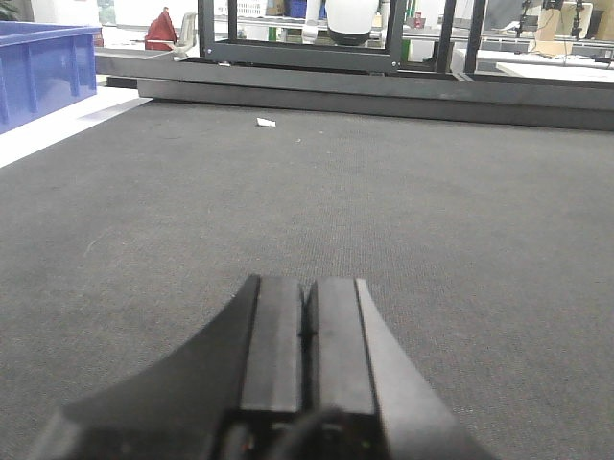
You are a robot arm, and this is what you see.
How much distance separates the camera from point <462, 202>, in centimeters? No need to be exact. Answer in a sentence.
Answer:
The camera sees point <462, 202> at a depth of 57 centimeters.
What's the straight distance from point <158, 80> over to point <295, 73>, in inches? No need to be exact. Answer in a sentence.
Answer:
The straight-line distance between point <158, 80> and point <295, 73> is 11 inches.
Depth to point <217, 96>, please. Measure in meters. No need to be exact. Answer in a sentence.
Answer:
The depth of point <217, 96> is 0.98 meters.
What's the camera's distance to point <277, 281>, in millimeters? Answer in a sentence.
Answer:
In this image, the depth of point <277, 281> is roughly 114 millimeters.
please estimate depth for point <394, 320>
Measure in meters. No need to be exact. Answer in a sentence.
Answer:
Looking through the camera, point <394, 320> is about 0.35 meters away.
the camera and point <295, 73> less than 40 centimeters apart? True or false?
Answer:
False
